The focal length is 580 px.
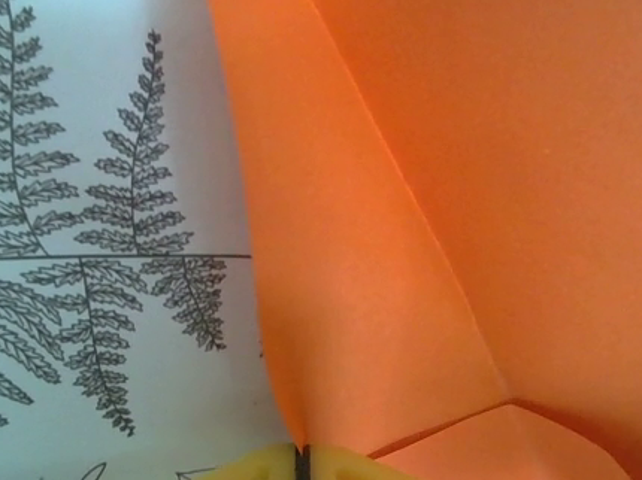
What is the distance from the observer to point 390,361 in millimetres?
103

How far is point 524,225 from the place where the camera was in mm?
103

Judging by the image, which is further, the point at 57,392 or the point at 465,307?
the point at 465,307

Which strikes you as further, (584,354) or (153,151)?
(584,354)

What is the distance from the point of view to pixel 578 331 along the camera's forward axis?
10.8 cm

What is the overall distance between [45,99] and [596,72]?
8.3cm

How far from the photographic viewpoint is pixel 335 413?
3.93 inches

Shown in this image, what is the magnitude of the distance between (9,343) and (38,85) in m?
0.038

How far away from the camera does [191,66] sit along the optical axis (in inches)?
3.47

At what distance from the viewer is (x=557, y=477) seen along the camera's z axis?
0.392ft

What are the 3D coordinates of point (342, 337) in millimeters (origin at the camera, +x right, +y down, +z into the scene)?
(4, 17, 99)

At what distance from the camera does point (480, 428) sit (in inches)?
4.45

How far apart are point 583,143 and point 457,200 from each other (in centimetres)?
2.2

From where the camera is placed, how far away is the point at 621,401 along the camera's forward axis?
0.366ft

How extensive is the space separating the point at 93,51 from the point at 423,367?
0.076 metres

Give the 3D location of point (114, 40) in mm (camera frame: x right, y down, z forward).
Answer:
(-30, -29, 84)
